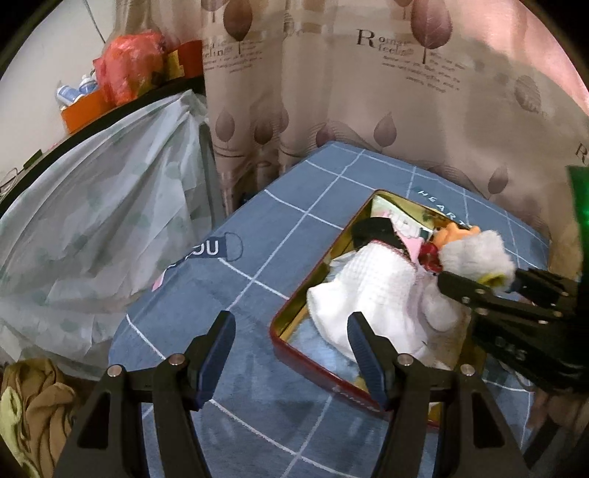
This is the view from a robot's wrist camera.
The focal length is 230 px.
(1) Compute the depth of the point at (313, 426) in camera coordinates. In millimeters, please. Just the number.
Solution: 141
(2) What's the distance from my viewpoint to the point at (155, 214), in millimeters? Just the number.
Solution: 536
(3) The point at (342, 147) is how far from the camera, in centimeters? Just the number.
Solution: 46.4
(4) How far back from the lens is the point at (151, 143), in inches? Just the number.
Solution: 18.2
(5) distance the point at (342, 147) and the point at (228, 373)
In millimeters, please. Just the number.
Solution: 485
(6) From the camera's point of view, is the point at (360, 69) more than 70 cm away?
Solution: No.
